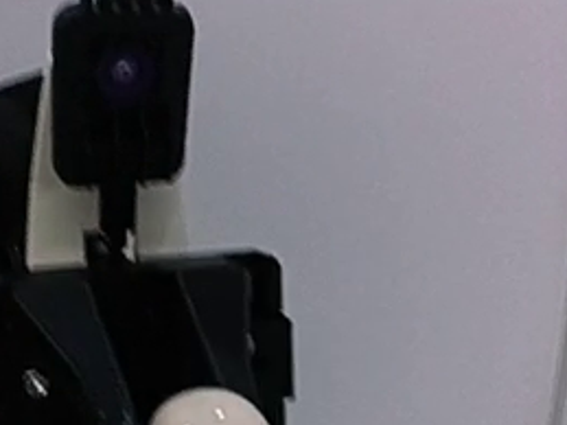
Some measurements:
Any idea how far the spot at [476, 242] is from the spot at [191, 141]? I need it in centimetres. It comes to 29.5 centimetres.
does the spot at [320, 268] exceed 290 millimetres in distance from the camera Yes
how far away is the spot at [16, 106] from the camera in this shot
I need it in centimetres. I'd say 25.2 centimetres.
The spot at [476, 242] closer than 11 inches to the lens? No
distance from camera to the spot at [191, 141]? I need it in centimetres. It's 63.0 centimetres away.
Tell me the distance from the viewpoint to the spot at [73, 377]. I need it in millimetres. About 157 millimetres.
